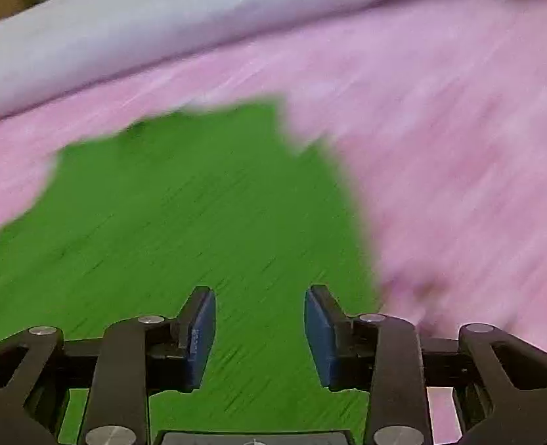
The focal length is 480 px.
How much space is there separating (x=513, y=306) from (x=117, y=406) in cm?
30.8

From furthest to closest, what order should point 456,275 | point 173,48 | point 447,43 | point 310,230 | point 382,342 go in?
point 173,48
point 447,43
point 310,230
point 456,275
point 382,342

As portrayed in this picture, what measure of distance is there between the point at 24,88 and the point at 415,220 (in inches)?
31.26

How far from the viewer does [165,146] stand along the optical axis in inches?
23.54

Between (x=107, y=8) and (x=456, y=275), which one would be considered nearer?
(x=456, y=275)

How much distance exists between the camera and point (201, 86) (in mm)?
735

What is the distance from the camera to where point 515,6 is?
0.709m

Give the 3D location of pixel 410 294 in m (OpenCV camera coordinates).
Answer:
(0.099, 0.053, 0.345)

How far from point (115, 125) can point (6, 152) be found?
0.742 ft

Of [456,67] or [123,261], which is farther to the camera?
[456,67]

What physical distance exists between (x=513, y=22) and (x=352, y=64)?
11.18 inches

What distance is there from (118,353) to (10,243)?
0.503 meters

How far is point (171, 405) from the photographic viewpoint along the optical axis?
289 mm

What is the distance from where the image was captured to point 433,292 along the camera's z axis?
1.119 ft

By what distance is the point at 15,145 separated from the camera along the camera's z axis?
29.80 inches

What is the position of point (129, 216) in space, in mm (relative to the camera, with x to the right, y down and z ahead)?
(-147, -5, 484)

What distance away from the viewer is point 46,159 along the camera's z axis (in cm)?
68.2

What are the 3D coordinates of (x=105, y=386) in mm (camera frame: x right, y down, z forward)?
(-26, 26, 71)

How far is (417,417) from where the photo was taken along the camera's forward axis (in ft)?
0.212

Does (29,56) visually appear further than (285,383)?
Yes

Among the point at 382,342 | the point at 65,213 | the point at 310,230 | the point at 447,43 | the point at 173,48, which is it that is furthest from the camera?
the point at 173,48

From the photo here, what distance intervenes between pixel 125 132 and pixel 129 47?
0.253 meters

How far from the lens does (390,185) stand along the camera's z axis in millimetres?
453
